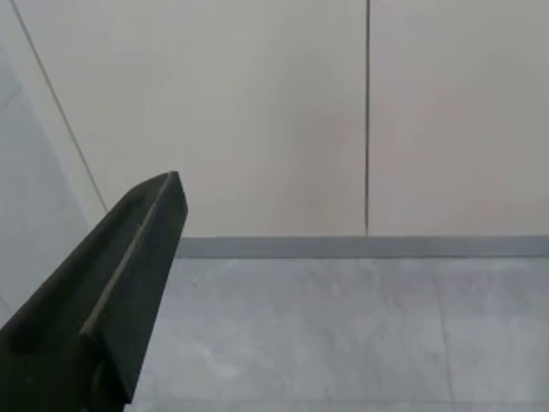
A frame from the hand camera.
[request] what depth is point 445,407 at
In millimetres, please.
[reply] 759 mm
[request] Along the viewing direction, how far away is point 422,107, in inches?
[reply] 26.5 in
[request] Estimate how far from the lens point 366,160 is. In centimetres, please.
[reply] 74.8 cm
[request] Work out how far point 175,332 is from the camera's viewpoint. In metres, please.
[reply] 0.914 m
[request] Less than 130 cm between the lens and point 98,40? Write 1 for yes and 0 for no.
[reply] 1
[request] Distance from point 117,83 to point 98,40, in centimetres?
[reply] 5.8 cm
